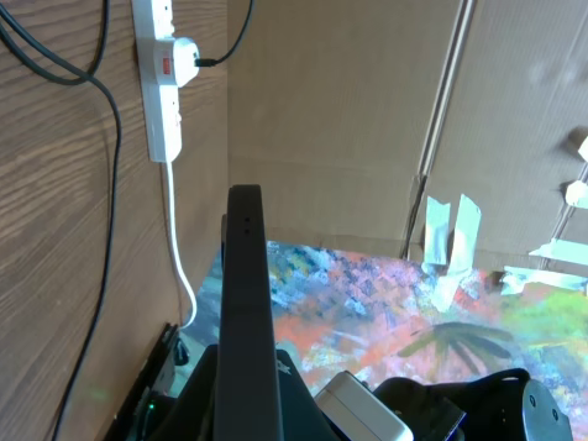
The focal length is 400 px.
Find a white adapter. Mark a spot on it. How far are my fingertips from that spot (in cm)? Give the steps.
Where the fingertips would meet: at (249, 365), depth ≈ 9.5 cm
White adapter: at (168, 54), depth ≈ 43.5 cm
Forward = object depth - fingertip depth = 43.5 - 9.5 = 34.0 cm
Right of the fingertips ≈ -9.1 cm
Down from the fingertips ≈ -21.7 cm
Straight-line distance = √(forward² + right² + down²) = √(34.0² + (-9.1)² + (-21.7)²) = 41.3 cm
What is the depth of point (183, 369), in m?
0.680
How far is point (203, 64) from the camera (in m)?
0.476
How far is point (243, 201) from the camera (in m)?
0.118
